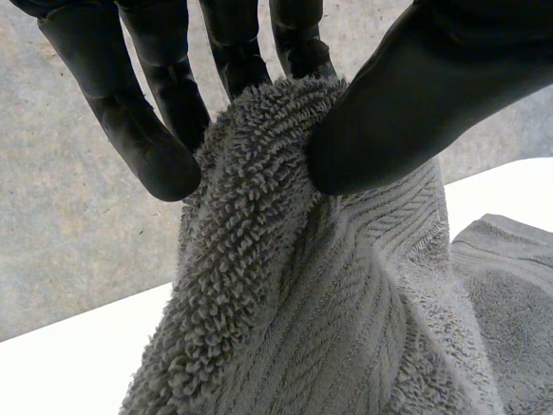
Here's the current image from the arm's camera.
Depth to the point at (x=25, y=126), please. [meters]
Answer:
0.557 m
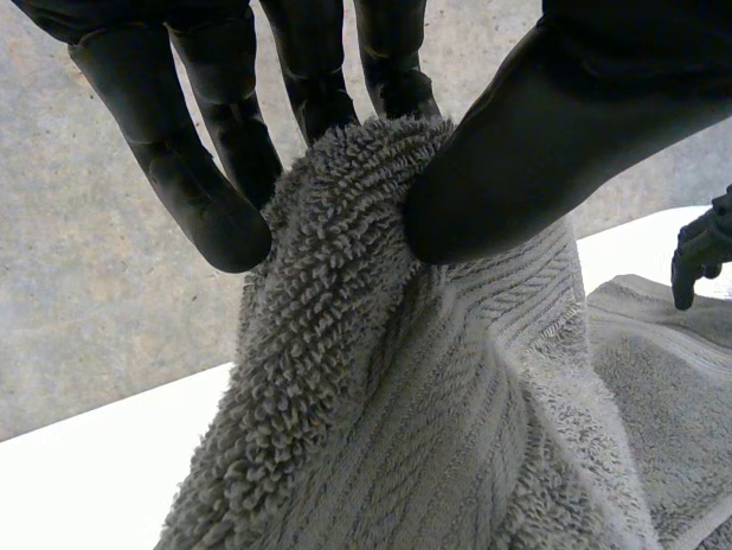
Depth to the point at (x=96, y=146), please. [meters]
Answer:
0.565 m
